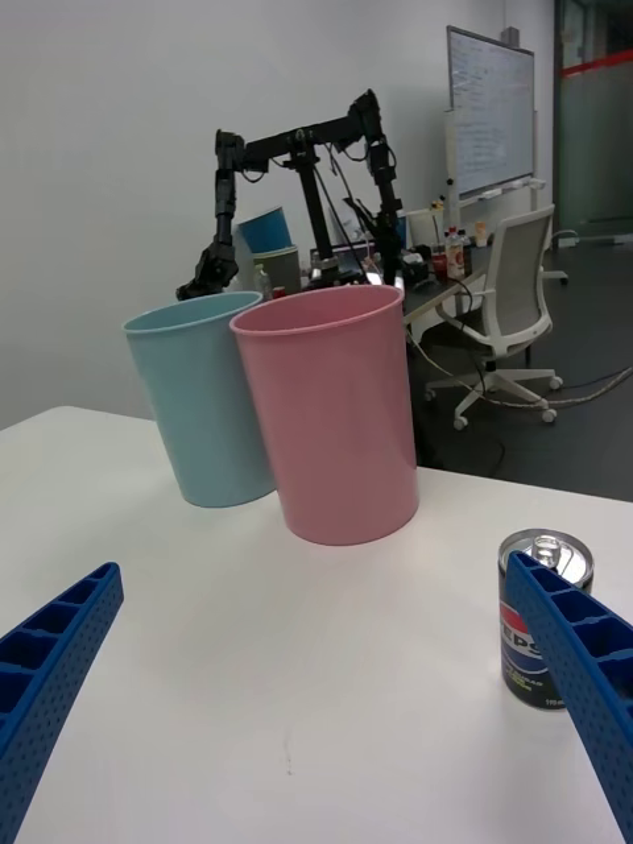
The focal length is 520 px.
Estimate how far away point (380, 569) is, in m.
0.469
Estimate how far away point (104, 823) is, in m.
0.306
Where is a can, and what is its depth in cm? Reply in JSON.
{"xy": [521, 666], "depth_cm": 31.5}
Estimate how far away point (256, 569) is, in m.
0.499
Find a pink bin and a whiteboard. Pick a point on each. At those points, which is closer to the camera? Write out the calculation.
Pink bin: at (332, 402), depth ≈ 44.2 cm
Whiteboard: at (491, 95), depth ≈ 342.6 cm
Depths: 44.2 < 342.6
Answer: pink bin
